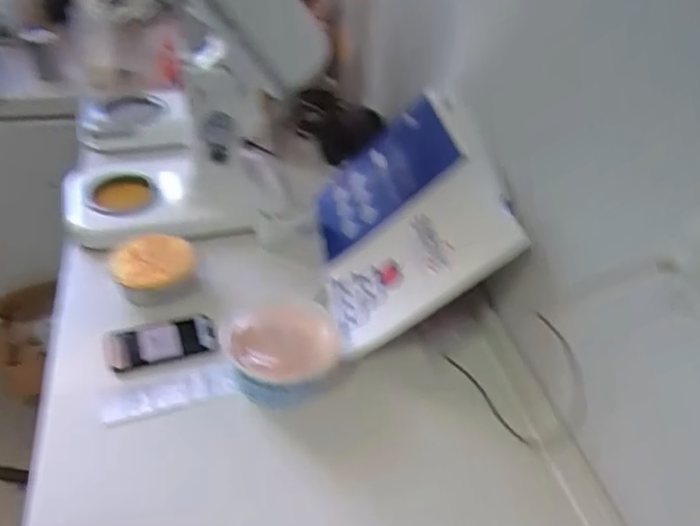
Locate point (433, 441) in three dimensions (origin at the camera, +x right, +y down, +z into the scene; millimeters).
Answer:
(115, 244, 828)

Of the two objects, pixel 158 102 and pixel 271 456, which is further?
pixel 158 102

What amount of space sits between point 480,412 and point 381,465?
153 millimetres

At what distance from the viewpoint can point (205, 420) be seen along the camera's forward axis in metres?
0.800

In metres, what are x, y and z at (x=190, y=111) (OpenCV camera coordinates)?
(-0.286, -0.271, 1.085)

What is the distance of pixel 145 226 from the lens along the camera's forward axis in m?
1.031

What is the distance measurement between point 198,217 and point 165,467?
0.460 meters

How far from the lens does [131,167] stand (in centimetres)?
114.4

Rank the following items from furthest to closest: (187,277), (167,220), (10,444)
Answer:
(10,444)
(167,220)
(187,277)

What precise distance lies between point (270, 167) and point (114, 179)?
29.6cm

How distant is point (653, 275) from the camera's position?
52.0 cm

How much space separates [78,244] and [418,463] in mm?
669

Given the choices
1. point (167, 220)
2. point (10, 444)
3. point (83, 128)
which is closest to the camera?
point (167, 220)

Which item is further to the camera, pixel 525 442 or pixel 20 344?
pixel 20 344

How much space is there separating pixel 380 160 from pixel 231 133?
271 millimetres

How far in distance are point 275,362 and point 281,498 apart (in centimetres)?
17.9

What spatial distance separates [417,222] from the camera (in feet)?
3.223

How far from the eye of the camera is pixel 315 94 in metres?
1.425

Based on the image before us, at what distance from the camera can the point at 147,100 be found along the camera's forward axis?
134.0 cm

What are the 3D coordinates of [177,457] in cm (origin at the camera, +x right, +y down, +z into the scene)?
(-22.5, 25.4, 79.0)

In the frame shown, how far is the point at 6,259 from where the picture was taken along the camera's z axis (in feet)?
5.348

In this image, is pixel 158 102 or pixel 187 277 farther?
pixel 158 102

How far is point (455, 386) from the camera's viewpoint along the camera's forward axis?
2.771 feet
